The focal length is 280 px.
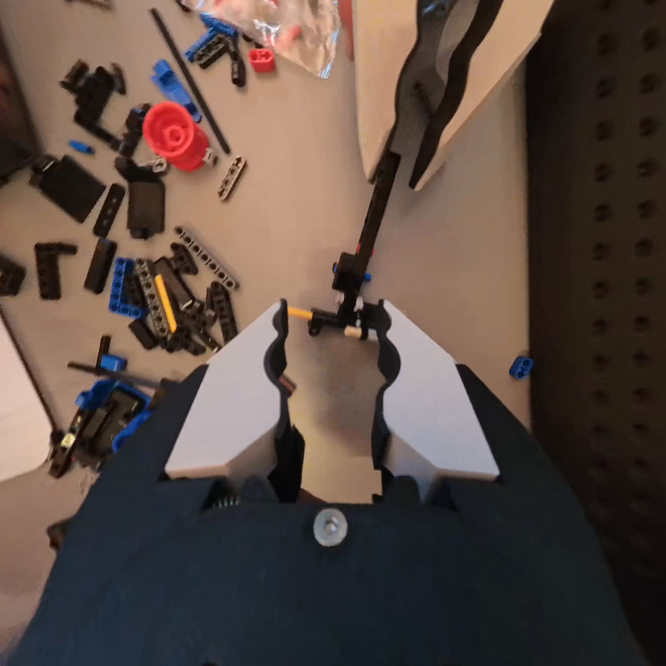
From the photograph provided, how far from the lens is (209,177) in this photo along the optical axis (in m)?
0.187

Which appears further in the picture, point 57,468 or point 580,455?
point 57,468

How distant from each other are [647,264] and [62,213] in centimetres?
37.2

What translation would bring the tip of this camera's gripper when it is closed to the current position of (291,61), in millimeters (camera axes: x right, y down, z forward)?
(-27, -157, 26)

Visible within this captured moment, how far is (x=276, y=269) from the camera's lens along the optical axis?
19.1cm

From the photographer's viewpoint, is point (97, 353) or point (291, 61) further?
point (97, 353)

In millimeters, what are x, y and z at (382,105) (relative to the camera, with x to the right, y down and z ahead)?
(20, -92, 112)

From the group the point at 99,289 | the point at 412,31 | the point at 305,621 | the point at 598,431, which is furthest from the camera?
the point at 99,289

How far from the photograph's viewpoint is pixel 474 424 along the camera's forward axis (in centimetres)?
7.2

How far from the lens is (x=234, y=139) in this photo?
0.184m

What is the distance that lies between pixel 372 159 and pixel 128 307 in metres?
0.181

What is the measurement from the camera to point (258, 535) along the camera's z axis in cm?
4.8

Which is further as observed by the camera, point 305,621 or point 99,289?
point 99,289

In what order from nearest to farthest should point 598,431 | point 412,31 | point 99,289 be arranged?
point 412,31, point 598,431, point 99,289

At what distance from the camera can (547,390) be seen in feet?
0.583

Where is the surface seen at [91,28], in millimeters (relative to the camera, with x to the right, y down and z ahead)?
(-156, -197, 181)

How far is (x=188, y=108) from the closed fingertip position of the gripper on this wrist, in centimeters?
16.0

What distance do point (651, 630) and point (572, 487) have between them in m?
0.107

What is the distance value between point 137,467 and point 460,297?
18.7 centimetres

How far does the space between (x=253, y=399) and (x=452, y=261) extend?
161mm

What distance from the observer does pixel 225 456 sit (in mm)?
64

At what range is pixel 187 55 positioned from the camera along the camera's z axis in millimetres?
176

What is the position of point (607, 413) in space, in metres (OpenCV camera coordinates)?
(0.166, 0.049, 0.169)

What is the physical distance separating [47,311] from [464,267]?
296mm

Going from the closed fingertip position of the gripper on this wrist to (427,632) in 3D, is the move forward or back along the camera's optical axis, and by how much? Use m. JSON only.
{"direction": "back", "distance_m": 0.113}

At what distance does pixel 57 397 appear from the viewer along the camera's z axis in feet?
0.687

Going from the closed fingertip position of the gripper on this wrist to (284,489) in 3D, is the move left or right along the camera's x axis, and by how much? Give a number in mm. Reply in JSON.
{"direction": "left", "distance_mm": 34}
